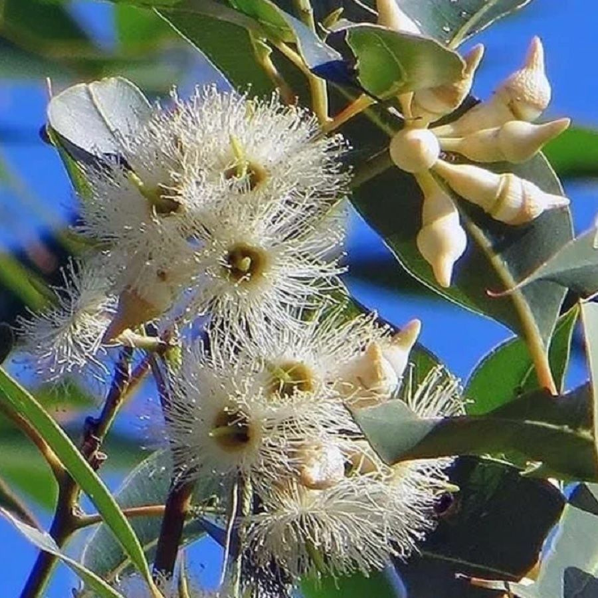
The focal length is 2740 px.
Prompt: what is distance between the pointed conical bud cap at (527, 86) and the flower center disc at (292, 379)
Use centimetres. Reply in plain English.
Response: That's roughly 6.0 cm.

Prompt: what is distance between the spot at pixel (261, 476) and the spot at pixel (237, 210)
Use centimetres. Reply in plain English.
Response: That's roughly 4.3 cm.

Prompt: what is distance between the spot at pixel (218, 452) and the spot at pixel (220, 127)
Use centimetres. Reply in plain English.
Response: That's roughly 5.3 cm.

Prompt: Depth to the pointed conical bud cap at (527, 86), please. Use centimetres. Reply in plain English.
Response: Its depth is about 42.9 cm.

Prompt: From the camera, how far is the spot at pixel (237, 210)? Use centimetres. Reply in plain English.
Response: Depth: 43.8 cm.

